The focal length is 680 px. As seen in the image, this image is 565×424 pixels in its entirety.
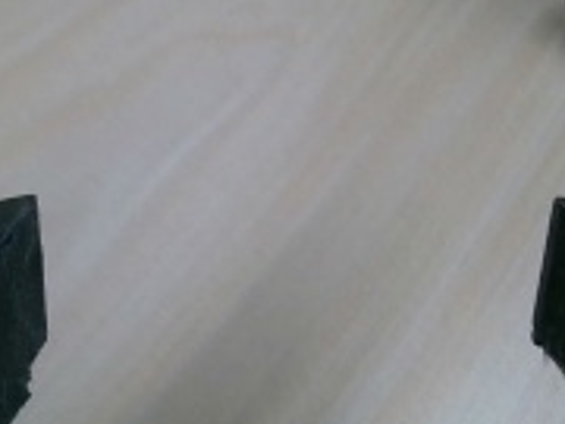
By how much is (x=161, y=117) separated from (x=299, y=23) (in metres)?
0.07

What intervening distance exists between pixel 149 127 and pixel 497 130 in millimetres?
121

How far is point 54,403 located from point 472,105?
6.72 inches

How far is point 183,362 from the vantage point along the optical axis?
0.589 ft

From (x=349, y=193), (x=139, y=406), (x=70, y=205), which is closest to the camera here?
(x=139, y=406)

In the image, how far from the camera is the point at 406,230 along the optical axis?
0.706 feet

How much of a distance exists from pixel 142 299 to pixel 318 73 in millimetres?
104

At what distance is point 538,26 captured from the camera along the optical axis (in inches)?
10.85

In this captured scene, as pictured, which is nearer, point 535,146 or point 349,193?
point 349,193

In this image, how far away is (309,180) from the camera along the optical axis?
217 millimetres

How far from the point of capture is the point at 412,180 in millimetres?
225

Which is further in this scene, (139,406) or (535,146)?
(535,146)

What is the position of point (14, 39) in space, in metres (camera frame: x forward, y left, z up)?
(0.219, 0.089, 0.058)

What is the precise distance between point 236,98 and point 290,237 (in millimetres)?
53

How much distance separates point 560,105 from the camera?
256mm

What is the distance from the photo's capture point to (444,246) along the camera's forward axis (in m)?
0.21

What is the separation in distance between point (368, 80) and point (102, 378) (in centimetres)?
13.7

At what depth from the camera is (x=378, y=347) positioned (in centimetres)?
19.4

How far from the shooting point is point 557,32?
27.6 cm

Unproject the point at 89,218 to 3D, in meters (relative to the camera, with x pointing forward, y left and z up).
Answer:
(0.194, 0.056, -0.002)

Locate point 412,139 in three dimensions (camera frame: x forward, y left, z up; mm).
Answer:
(234, -44, 25)

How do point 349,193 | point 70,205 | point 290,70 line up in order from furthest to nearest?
point 290,70, point 349,193, point 70,205
